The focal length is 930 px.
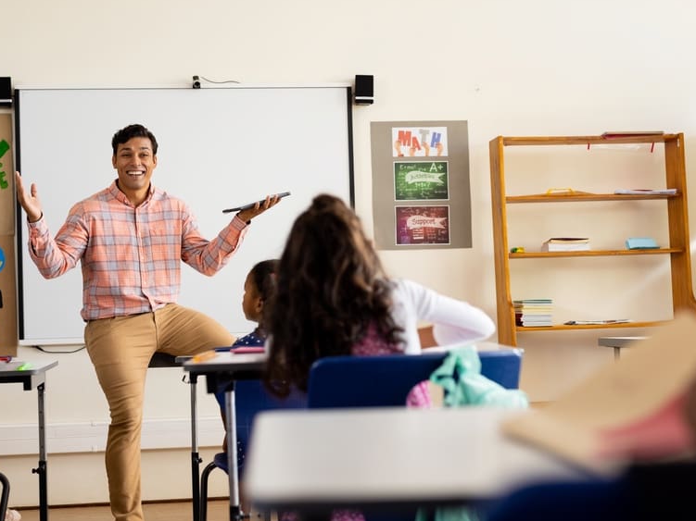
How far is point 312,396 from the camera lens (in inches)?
59.3

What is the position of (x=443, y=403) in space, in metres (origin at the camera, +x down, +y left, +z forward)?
(0.23, -0.16, 1.52)

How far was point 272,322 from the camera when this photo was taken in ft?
6.08

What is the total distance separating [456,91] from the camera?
4805 mm

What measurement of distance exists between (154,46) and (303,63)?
750mm

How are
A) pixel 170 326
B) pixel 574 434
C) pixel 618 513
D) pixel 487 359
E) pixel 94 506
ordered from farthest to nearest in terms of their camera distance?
1. pixel 94 506
2. pixel 170 326
3. pixel 487 359
4. pixel 574 434
5. pixel 618 513

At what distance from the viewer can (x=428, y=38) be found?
4818 millimetres

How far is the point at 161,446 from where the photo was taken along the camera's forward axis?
14.8ft

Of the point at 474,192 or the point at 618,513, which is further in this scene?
the point at 474,192

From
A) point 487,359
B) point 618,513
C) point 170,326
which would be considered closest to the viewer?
point 618,513

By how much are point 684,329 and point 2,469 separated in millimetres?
4171

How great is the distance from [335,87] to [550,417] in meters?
3.95

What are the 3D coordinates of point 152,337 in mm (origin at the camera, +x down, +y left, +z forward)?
(298, 758, 3614)

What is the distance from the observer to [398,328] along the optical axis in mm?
1850

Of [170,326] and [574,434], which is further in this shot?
[170,326]

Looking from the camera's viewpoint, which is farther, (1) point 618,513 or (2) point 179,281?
(2) point 179,281

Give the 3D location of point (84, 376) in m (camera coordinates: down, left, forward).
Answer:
(0.56, 1.28, 4.54)

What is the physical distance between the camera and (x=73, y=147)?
4.57 meters

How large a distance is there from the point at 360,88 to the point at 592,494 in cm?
425

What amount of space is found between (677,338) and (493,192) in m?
3.85

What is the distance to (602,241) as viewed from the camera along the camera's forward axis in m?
4.84

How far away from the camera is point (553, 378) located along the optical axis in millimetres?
4786

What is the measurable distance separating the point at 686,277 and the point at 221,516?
2566 mm
